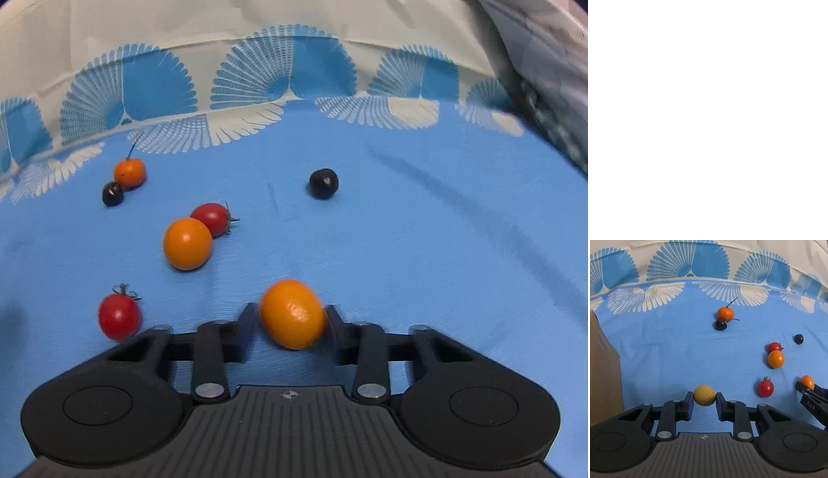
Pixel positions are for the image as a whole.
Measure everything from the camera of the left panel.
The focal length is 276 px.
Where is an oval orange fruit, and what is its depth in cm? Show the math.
Position in the image: (292, 314)
Endpoints: (267, 289), (318, 340)
Span in pixels = √((318 − 267)² + (340 − 289)²) = 72 px
True span ≈ 3.5 cm
Depth = focal length × true span / span in pixels = 276 × 3.5 / 72 = 13.4 cm
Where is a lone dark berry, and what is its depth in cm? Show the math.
Position in the image: (324, 183)
Endpoints: (324, 168), (324, 199)
Span in pixels = 199 − 168 = 31 px
True span ≈ 2.9 cm
Depth = focal length × true span / span in pixels = 276 × 2.9 / 31 = 25.8 cm
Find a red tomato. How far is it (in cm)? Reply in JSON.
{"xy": [213, 219], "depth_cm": 21.2}
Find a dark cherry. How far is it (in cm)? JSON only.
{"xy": [112, 193], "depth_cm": 24.9}
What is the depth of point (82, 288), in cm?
18.0
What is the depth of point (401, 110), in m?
0.422
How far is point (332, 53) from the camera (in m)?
0.407
